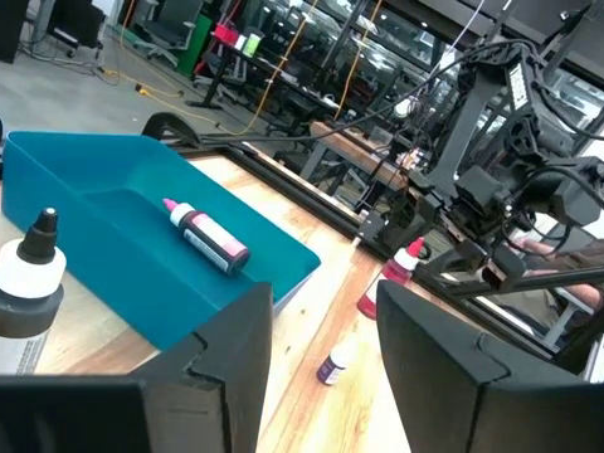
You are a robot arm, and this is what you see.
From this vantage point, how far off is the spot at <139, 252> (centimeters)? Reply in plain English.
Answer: Relative to the camera, the spot at <139, 252> sits at a depth of 28.0cm.
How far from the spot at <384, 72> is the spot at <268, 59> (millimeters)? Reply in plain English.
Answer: The spot at <384, 72> lies at a distance from the spot at <268, 59> of about 1037mm.
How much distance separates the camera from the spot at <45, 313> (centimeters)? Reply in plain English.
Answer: The distance between the lens and the spot at <45, 313> is 18.6cm.
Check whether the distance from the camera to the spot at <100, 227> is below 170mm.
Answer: No
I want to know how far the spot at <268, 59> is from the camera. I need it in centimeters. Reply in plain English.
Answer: Relative to the camera, the spot at <268, 59> sits at a depth of 368.6cm.
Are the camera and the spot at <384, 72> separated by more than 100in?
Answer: Yes
